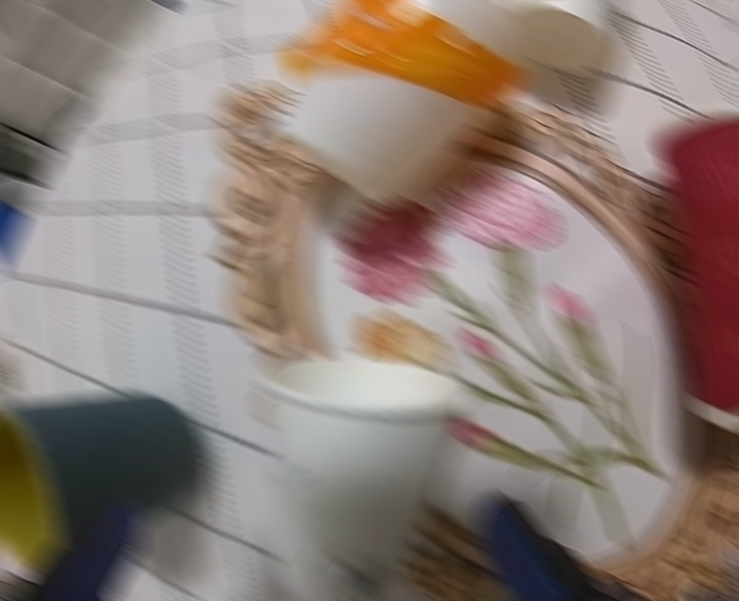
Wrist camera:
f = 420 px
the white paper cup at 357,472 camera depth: 11.8 cm.
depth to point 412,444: 12.0 cm.
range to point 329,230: 19.9 cm.
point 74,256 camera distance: 24.5 cm.
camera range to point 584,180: 17.3 cm.
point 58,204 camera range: 25.7 cm.
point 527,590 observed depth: 7.6 cm.
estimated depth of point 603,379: 16.3 cm.
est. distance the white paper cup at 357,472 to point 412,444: 1.9 cm.
